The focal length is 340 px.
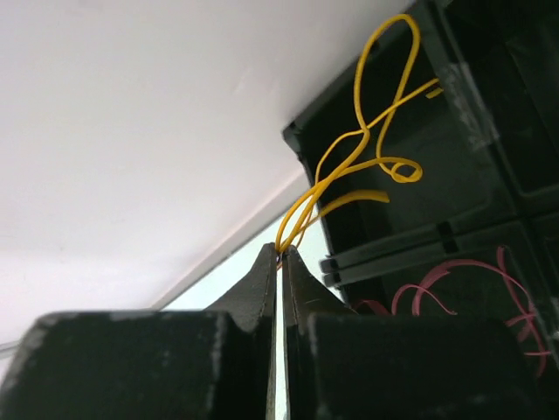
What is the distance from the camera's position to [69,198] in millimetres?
300

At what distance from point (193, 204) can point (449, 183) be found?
0.879 feet

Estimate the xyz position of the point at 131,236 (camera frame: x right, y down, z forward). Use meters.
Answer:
(-0.189, 0.030, 0.423)

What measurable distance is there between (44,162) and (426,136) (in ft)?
0.933

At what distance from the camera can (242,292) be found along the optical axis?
9.2 cm

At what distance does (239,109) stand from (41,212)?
8.17 inches

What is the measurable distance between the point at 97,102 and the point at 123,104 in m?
0.015

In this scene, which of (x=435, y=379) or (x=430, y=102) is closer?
(x=435, y=379)

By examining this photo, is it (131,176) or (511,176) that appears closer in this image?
(511,176)

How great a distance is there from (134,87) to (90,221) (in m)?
0.202

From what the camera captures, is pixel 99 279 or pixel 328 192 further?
pixel 99 279

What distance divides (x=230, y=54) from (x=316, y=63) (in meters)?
0.064

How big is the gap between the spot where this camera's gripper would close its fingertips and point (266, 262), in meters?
0.031

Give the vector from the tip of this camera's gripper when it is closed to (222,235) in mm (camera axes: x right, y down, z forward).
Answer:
(-94, 19, 382)

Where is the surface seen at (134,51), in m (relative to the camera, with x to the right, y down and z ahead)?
(-0.082, -0.088, 0.185)

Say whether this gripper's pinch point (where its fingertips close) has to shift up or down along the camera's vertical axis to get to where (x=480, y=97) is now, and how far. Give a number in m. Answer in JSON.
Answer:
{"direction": "up", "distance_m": 0.072}

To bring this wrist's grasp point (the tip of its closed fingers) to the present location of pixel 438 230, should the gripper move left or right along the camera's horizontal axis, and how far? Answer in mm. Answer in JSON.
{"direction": "right", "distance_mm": 83}

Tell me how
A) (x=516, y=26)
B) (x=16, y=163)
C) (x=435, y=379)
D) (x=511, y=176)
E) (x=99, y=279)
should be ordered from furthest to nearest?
1. (x=99, y=279)
2. (x=16, y=163)
3. (x=516, y=26)
4. (x=511, y=176)
5. (x=435, y=379)

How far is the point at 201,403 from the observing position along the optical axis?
30 mm

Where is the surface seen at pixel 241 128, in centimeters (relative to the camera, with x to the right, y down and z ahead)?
(-3.5, -7.0, 28.3)

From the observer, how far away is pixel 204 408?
0.098 feet

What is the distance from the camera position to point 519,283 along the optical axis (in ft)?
0.710

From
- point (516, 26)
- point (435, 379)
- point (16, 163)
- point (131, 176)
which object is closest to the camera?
point (435, 379)

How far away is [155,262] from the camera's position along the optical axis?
1.825 feet

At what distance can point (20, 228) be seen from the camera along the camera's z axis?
32.4 cm

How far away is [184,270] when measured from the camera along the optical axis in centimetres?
67.2

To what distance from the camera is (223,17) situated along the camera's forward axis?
0.598ft
